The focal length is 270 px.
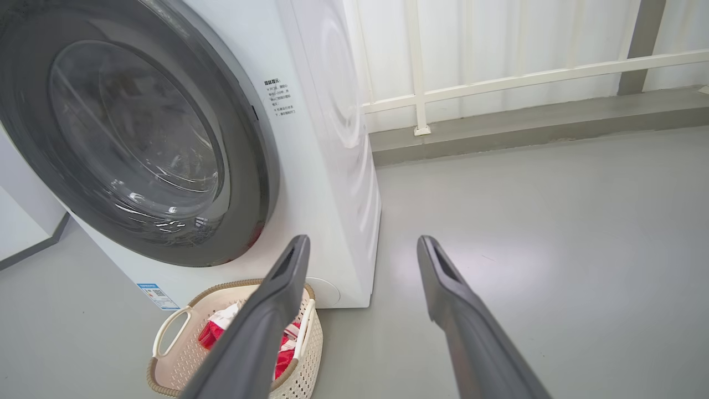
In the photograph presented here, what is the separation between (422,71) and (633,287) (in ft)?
3.326

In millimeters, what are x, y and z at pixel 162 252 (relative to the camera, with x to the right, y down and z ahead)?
(-363, 104, 516)

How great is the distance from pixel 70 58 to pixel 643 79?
70.00 inches

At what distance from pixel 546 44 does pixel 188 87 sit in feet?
4.282

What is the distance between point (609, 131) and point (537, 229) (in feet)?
2.241

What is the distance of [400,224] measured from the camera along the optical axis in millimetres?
850

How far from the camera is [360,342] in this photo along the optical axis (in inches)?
21.74

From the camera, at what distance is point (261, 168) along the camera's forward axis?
0.380 meters

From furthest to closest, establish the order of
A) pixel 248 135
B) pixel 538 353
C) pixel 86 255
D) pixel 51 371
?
pixel 86 255
pixel 51 371
pixel 538 353
pixel 248 135

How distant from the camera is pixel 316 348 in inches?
19.38

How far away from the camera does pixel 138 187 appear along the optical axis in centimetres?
52.5

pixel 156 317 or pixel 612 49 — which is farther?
pixel 612 49

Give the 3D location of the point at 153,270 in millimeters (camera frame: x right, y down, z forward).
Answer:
(-462, 169, 627)

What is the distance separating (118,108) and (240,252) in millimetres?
322

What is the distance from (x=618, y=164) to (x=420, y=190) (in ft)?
2.062

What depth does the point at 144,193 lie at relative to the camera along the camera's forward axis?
0.527m

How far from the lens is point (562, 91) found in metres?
1.172

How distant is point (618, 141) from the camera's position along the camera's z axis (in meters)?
0.952

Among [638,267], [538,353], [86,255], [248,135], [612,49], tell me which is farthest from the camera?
[86,255]

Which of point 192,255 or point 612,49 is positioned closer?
point 192,255

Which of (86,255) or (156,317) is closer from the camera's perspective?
(156,317)

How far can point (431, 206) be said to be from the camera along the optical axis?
89.6cm

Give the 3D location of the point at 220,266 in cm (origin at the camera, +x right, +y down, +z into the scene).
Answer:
(-27.9, 14.6, 57.7)
